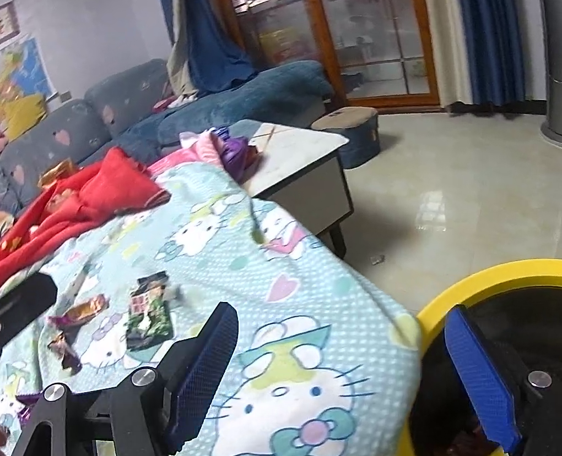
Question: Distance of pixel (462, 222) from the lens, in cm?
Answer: roughly 109 centimetres

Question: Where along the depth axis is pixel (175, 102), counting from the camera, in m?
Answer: roughly 2.47 metres

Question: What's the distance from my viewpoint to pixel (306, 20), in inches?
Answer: roughly 89 inches

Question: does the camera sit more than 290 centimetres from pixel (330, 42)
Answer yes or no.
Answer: no

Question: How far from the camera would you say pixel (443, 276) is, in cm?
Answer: roughly 94 centimetres

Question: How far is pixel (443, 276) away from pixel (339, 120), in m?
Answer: roughly 1.03 metres

